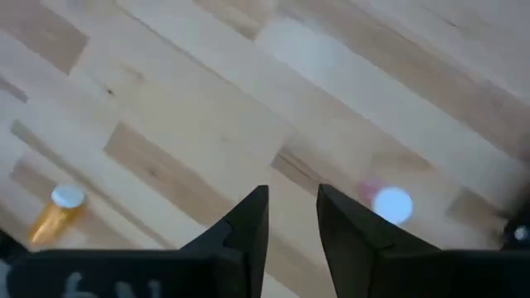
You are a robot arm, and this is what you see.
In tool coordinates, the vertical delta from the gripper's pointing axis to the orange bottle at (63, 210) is ten centimetres down.
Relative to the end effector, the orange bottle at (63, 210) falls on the left.
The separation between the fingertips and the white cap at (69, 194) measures twenty-seven centimetres.
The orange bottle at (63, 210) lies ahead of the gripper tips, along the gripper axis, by fourteen centimetres.
